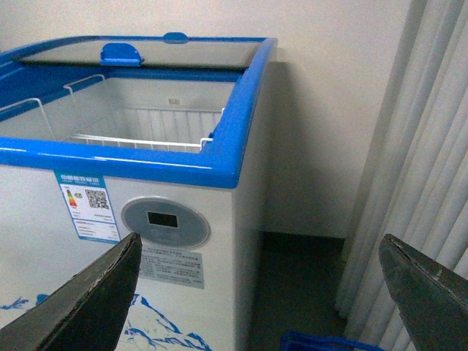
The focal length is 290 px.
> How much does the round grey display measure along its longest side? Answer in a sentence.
It comes to about 10.5 centimetres.
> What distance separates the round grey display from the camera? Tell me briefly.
Depth: 35.7 centimetres.
